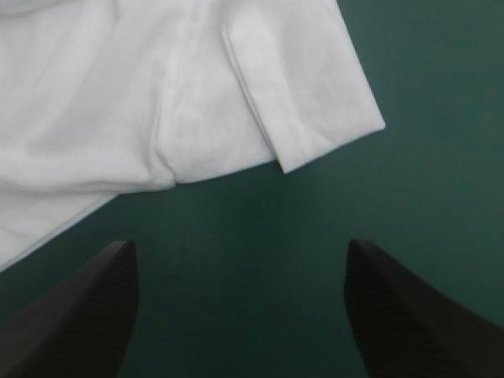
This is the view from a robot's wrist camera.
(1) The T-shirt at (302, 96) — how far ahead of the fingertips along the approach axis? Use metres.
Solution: approx. 0.141 m
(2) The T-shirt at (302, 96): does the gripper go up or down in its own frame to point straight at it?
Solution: up
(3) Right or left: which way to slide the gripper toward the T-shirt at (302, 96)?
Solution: right
